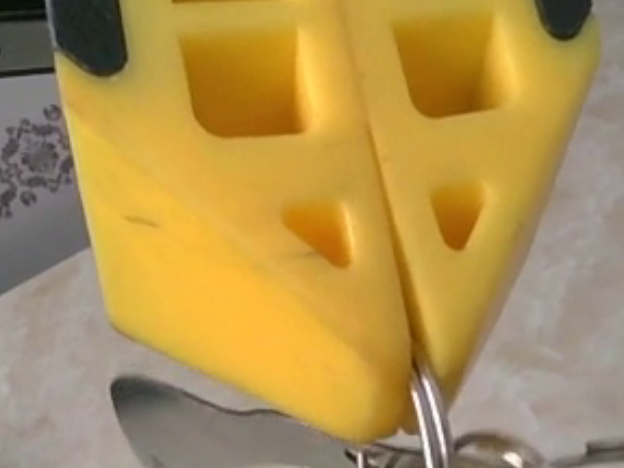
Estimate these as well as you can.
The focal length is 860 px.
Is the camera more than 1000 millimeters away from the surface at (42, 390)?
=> No.
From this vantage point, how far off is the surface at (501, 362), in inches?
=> About 18.8 inches.
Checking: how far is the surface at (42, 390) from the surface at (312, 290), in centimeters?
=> About 58.9 centimeters.
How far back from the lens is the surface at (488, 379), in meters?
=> About 0.474 meters.
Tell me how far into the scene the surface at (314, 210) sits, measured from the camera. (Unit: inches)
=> About 2.8 inches.
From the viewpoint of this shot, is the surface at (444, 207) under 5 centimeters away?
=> No.
